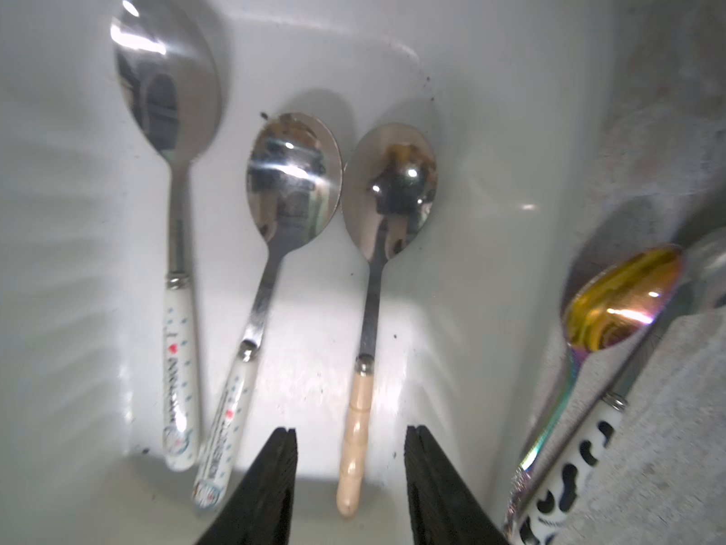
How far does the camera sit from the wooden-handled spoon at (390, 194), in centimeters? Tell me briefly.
In camera coordinates, the wooden-handled spoon at (390, 194) has a depth of 11.5 cm.

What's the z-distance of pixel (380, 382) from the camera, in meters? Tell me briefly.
From the viewpoint of this photo, pixel (380, 382) is 0.150 m away.

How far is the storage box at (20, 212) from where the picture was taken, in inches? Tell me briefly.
In this image, the depth of the storage box at (20, 212) is roughly 3.4 in.

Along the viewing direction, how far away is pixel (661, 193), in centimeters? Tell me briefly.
The range from the camera to pixel (661, 193) is 14.6 cm.

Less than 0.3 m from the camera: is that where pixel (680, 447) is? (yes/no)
yes

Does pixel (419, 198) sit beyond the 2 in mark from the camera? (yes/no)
yes

